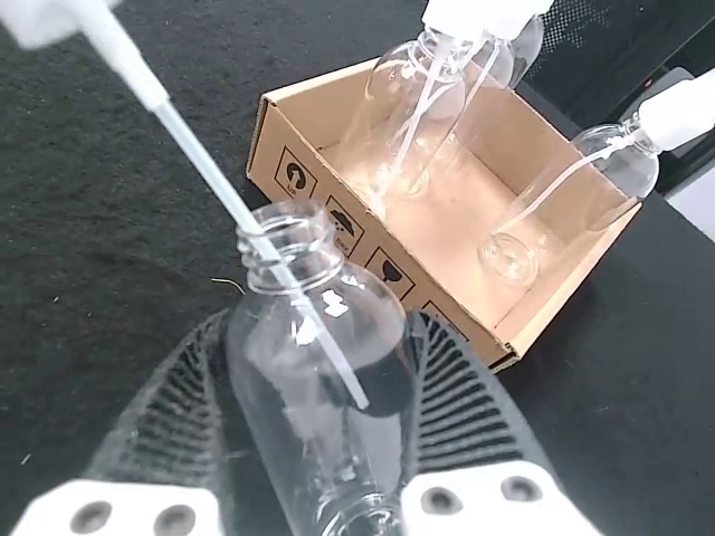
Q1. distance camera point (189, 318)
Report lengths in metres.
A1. approx. 0.213 m

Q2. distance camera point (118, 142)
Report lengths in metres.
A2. approx. 0.251 m

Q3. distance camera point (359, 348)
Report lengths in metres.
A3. approx. 0.131 m

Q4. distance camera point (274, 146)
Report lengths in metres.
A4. approx. 0.236 m

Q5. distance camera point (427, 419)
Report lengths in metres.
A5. approx. 0.110 m

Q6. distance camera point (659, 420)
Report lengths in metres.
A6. approx. 0.268 m

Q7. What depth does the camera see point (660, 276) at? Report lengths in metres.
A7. approx. 0.336 m

